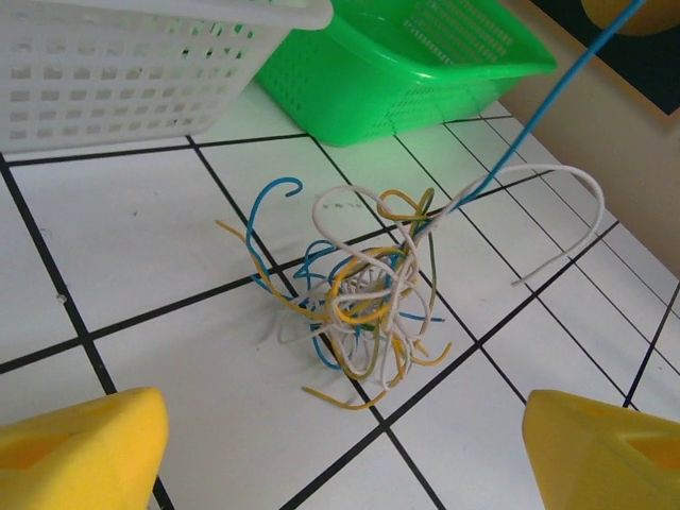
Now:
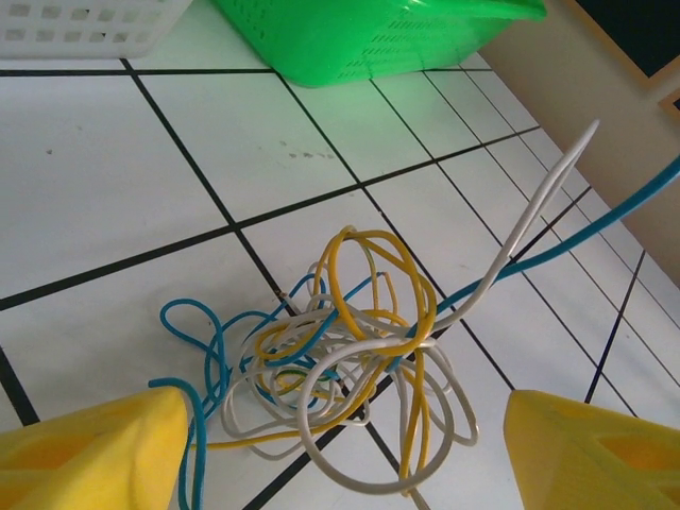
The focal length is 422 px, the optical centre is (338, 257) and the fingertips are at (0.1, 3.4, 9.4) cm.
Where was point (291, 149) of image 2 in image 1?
[324, 201]
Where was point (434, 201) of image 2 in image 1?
[454, 241]
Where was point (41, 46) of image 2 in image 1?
[131, 133]
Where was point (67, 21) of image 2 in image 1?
[151, 115]
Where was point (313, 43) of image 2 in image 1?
[341, 111]
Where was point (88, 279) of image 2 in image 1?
[167, 312]
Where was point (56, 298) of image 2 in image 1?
[154, 323]
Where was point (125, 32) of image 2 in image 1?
[192, 117]
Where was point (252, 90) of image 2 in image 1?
[290, 152]
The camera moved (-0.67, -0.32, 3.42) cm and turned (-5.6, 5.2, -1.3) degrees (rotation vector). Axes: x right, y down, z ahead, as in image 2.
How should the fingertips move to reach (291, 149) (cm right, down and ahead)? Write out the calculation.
Match in image 1: (324, 201)
Lens distortion: small
Corrected for the turn = (324, 201) rotated by (5.6, -5.2, 1.3) degrees = (287, 157)
Parallax in y = 157 - 149 = 8 px, too small to triangulate
Depth by eye ≈ 25.0 cm
Right of the camera = (x - centre x) × depth / focal length = (291 - 338) × 25.0 / 422 = -2.8 cm
Down from the camera = (y - centre y) × depth / focal length = (149 - 257) × 25.0 / 422 = -6.4 cm
From the fingertips = (right, down, depth) - fingertips = (-2.8, -6.4, 25.0) - (0.1, 3.4, 9.4) = (-2.9, -9.8, 15.6) cm
Between the fingers? no
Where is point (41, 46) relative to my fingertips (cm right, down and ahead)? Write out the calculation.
Match in image 1: (131, 133)
Lens distortion: small
Corrected for the turn = (131, 133) rotated by (5.6, -5.2, 1.3) degrees = (76, 73)
Parallax in x = 76 - 41 = 35 px
Pixels from centre = 76 - 338 = -262 px
Depth = (focal length × move right - pixels from centre × move ahead) / parallax = (422 × (-0.67) - (-262) × 3.42) / 35 = (-282.74 - (-896.04)) / 35 = 613.3 / 35 = 17.5 cm
Right of the camera ≈ -12.4 cm
Down from the camera ≈ -8.9 cm
From the fingertips = (right, down, depth) - fingertips = (-12.4, -8.9, 17.5) - (0.1, 3.4, 9.4) = (-12.5, -12.3, 8.1) cm
Between the fingers? no
